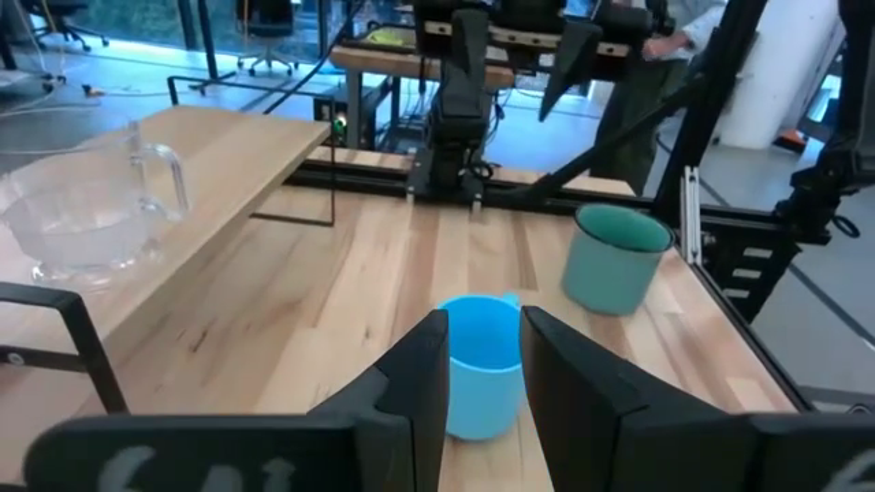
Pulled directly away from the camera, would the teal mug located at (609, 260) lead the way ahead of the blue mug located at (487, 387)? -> Yes
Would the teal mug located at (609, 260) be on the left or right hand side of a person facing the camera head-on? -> Left
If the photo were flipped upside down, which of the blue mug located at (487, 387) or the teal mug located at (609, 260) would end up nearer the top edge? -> The blue mug
